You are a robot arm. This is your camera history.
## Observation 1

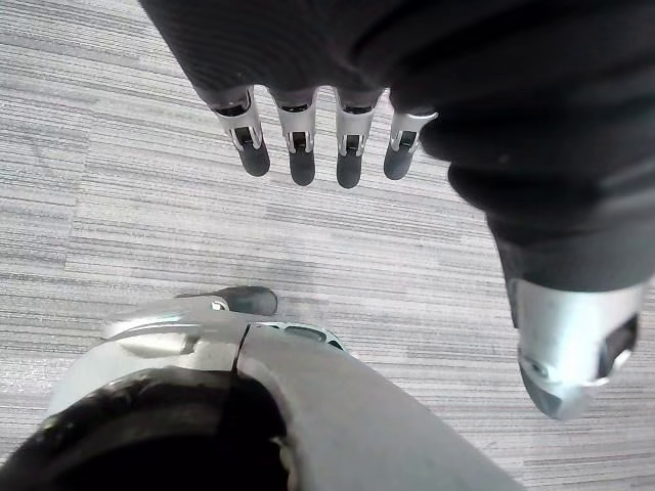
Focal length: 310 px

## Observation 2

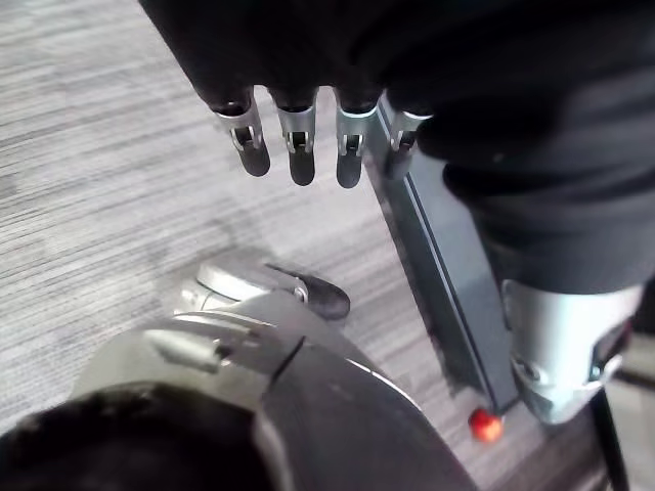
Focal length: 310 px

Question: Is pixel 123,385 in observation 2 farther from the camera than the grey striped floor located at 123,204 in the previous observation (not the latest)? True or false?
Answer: False.

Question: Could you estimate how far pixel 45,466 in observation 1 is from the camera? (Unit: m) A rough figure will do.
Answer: Approximately 0.09 metres.

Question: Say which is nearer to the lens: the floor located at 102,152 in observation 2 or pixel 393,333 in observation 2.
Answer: The floor located at 102,152 in observation 2.

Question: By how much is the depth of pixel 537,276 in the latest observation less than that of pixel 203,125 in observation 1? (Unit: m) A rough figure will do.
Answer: 0.52 metres.

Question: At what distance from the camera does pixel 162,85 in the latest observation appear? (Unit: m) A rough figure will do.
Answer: Approximately 0.54 metres.

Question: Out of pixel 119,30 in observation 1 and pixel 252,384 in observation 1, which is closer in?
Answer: Pixel 252,384 in observation 1.

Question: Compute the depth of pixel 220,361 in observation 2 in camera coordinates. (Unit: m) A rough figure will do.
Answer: Approximately 0.15 metres.

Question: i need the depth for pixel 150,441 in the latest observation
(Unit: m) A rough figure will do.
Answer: Approximately 0.11 metres.

